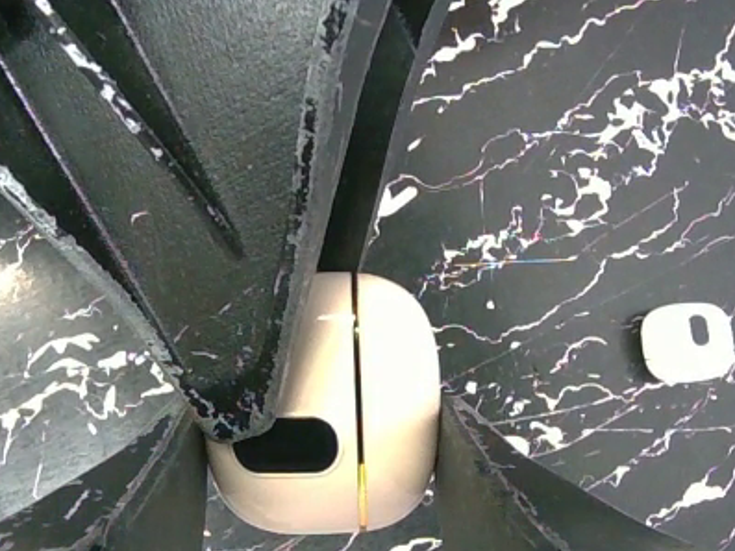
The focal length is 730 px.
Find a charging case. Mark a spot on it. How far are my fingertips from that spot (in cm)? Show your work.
Where the fingertips would meet: pixel (322, 405), depth ≈ 14.9 cm
Charging case: pixel (343, 465), depth ≈ 13.1 cm
Forward = object depth − fingertip depth = 13.1 − 14.9 = -1.8 cm
Right of the fingertips ≈ 0.4 cm
Down from the fingertips ≈ 0.8 cm
Straight-line distance = √(forward² + right² + down²) = √((-1.8)² + 0.4² + 0.8²) = 2.0 cm
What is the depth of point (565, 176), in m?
0.435
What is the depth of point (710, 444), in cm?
43.1
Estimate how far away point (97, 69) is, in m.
0.091
